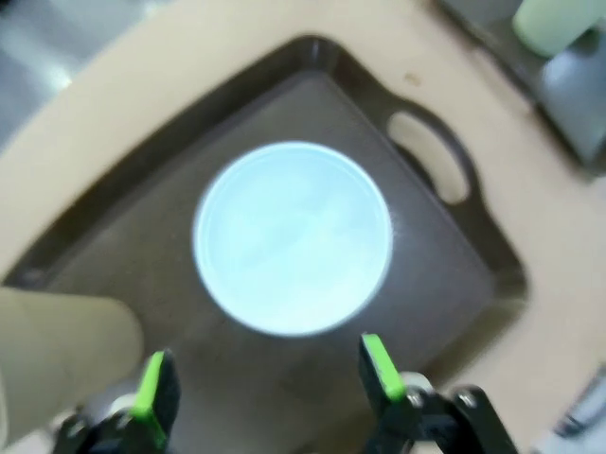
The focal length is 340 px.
From the camera's viewpoint, the closer of the tan tumbler at (x=57, y=351) and the surface at (x=326, y=159) is the tan tumbler at (x=57, y=351).
From the lens, the surface at (x=157, y=185) is about 10.2 inches away.
Looking through the camera, the surface at (x=415, y=90) is about 10.6 inches away.
In this photo, of the surface at (x=243, y=61) and the surface at (x=437, y=363), the more distant one is the surface at (x=243, y=61).
From where the picture was taken, the surface at (x=52, y=116) is about 10.8 inches away.
The photo places the surface at (x=112, y=16) at a depth of 49.0 inches.
